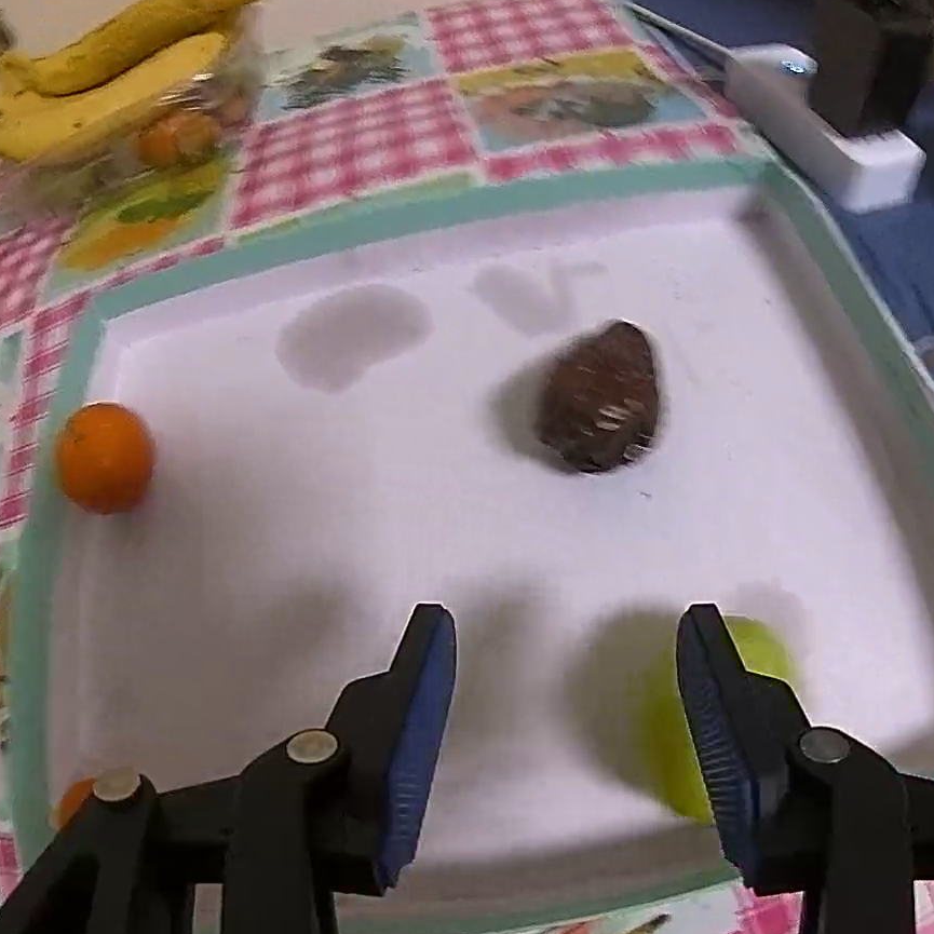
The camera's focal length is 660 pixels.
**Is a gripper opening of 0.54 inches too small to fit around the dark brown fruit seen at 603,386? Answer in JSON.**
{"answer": true}

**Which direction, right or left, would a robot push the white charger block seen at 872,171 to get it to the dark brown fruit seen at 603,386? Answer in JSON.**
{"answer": "left"}

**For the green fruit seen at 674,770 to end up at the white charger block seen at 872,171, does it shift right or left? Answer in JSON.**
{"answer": "right"}

